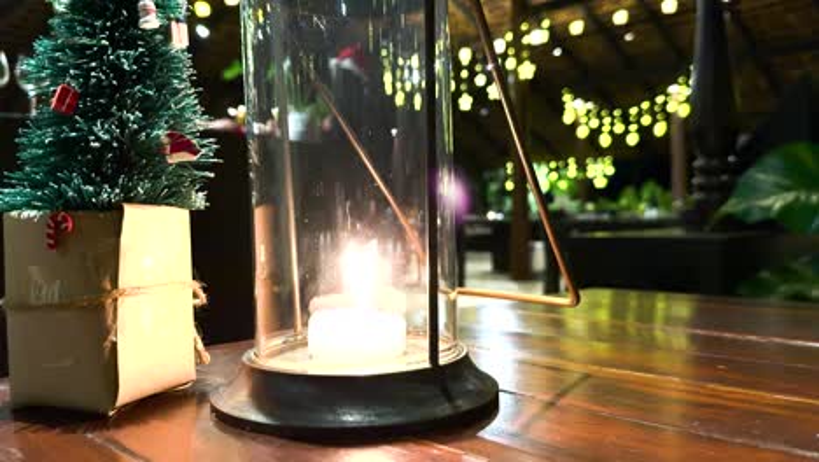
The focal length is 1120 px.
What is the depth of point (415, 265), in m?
0.62
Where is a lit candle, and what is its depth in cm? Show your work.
Position in the image: (359, 314)
Edge pixels: (345, 364), (375, 242)
Apparent size = sqrt((375 - 345)^2 + (364 - 242)^2) = 126 px
Actual size ≈ 6.6 cm
Distance from the camera = focal length * actual size / apparent size = 1120 * 6.6 / 126 = 58.7 cm
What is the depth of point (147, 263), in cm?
59.1
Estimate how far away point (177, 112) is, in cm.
61.7
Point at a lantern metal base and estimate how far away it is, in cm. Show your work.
Position in the image: (354, 403)
Edge pixels: (210, 403), (497, 399)
Apparent size = sqrt((497 - 210)^2 + (403 - 399)^2) = 287 px
Actual size ≈ 14.0 cm
Distance from the camera = focal length * actual size / apparent size = 1120 * 14.0 / 287 = 54.6 cm
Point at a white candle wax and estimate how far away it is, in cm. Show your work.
Position in the image: (356, 335)
Edge pixels: (308, 336), (405, 335)
Apparent size = sqrt((405 - 308)^2 + (336 - 335)^2) = 97 px
Actual size ≈ 5.0 cm
Distance from the camera = focal length * actual size / apparent size = 1120 * 5.0 / 97 = 57.7 cm
